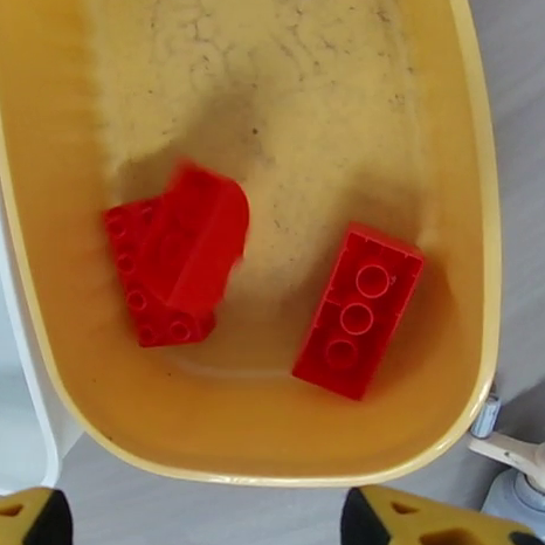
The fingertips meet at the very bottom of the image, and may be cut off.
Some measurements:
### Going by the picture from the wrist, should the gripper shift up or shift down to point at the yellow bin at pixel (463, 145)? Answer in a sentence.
To face the yellow bin head-on, the arm should shift in its camera frame up.

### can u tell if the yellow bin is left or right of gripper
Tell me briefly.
Measured against the claw, the yellow bin lies right.

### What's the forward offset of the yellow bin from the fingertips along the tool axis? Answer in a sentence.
The gripper's remaining advance to be level with the yellow bin is 7.6 cm.

